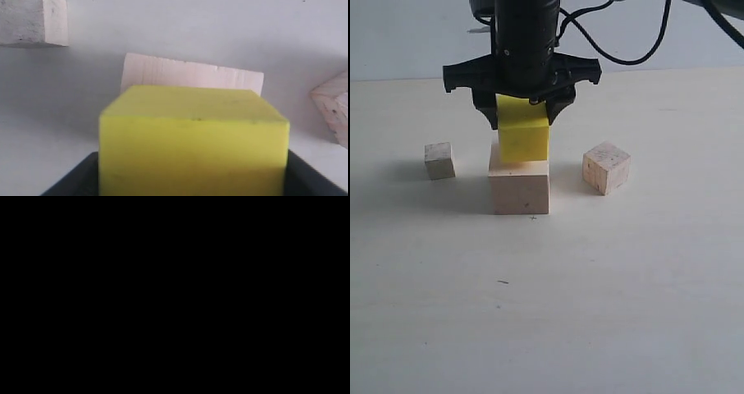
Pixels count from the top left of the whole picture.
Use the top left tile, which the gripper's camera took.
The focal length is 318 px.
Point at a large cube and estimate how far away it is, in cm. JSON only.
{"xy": [189, 75], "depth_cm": 18.0}
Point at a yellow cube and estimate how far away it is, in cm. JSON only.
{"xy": [192, 163], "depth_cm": 9.4}
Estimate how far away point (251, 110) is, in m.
0.106
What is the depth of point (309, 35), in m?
0.253
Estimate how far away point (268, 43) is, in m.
0.255
